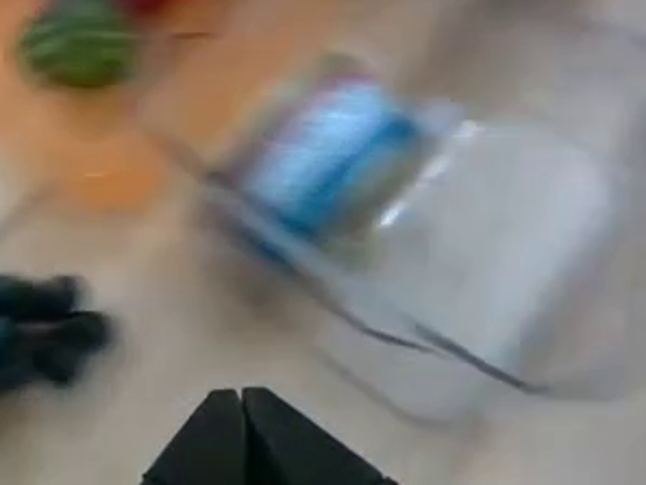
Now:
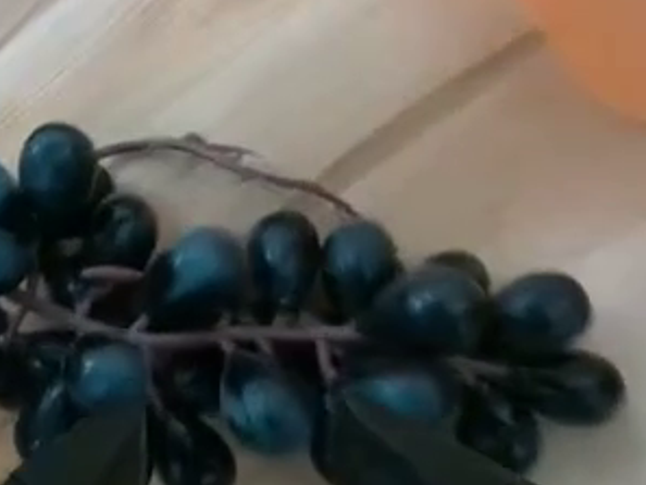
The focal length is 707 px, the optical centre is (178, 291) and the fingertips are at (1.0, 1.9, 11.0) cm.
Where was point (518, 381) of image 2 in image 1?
[53, 332]
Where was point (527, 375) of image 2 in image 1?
[57, 327]
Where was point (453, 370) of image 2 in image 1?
[16, 325]
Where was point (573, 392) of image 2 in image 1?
[81, 329]
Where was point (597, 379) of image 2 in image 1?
[92, 321]
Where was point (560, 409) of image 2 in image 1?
[76, 341]
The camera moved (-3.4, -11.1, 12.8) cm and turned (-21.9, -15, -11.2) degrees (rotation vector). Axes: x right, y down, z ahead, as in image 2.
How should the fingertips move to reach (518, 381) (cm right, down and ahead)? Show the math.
Same point in image 1: (53, 332)
Lens distortion: small
Corrected for the turn = (53, 332) rotated by (21.9, 15, 11.2) degrees = (261, 47)
Parallax in y = 47 - 381 = -334 px
Pixels from centre = 47 - 291 = -244 px
Depth = (focal length * move down - pixels from centre * move ahead) / parallax = (707 * (-11.1) - (-244) * 12.8) / (-334) = (-7847.7 - (-3123.2)) / (-334) = -4724.5 / (-334) = 14.1 cm
Right of the camera = (x - centre x) * depth / focal length = (518 - 178) * 14.1 / 707 = 6.8 cm
Down from the camera = (y - centre y) * depth / focal length = (381 - 291) * 14.1 / 707 = 1.8 cm
Offset = (right, down, depth) - fingertips = (6.8, 1.8, 14.1) - (1.0, 1.9, 11.0) = (5.8, -0.1, 3.1) cm
Between the fingers? no
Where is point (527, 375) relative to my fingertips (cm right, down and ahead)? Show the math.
Same point in image 1: (57, 327)
Lens distortion: small
Corrected for the turn = (57, 327) rotated by (21.9, 15, 11.2) degrees = (266, 42)
Parallax in y = 42 - 375 = -333 px
Pixels from centre = 42 - 291 = -249 px
Depth = (focal length * move down - pixels from centre * move ahead) / parallax = (707 * (-11.1) - (-249) * 12.8) / (-333) = (-7847.7 - (-3187.2)) / (-333) = -4660.5 / (-333) = 14.0 cm
Right of the camera = (x - centre x) * depth / focal length = (527 - 178) * 14.0 / 707 = 6.9 cm
Down from the camera = (y - centre y) * depth / focal length = (375 - 291) * 14.0 / 707 = 1.7 cm
Offset = (right, down, depth) - fingertips = (6.9, 1.7, 14.0) - (1.0, 1.9, 11.0) = (5.9, -0.2, 3.0) cm
Between the fingers? no
